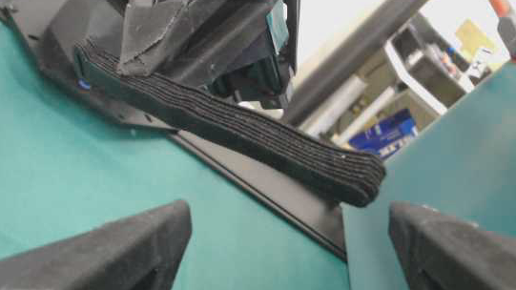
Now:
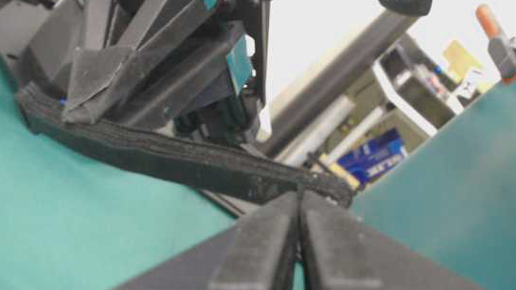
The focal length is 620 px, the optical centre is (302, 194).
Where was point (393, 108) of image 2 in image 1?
[405, 88]
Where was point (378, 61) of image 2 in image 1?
[390, 41]
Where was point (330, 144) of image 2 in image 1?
[342, 124]
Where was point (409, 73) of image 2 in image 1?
[421, 53]
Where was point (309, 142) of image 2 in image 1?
[320, 123]
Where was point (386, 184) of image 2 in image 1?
[397, 164]
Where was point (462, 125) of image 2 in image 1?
[470, 104]
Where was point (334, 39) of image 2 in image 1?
[346, 19]
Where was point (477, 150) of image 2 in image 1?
[485, 129]
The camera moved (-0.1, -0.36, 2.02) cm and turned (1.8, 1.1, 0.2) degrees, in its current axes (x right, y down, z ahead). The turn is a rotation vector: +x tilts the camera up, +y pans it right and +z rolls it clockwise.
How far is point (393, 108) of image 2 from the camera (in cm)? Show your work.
Same point in image 1: (405, 88)
Lens distortion: small
With the camera's turn undone = (405, 88) rotated by (-1.8, -1.1, -0.2) degrees = (392, 108)
Parallax in x = 392 - 393 = -1 px, too small to triangulate
Estimated depth ≈ 224.0 cm
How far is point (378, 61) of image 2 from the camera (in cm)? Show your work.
Same point in image 1: (390, 41)
Lens distortion: small
With the camera's turn undone = (390, 41) rotated by (-1.8, -1.1, -0.2) degrees = (377, 62)
Parallax in x = 377 - 378 = -1 px, too small to triangulate
Estimated depth ≈ 221.8 cm
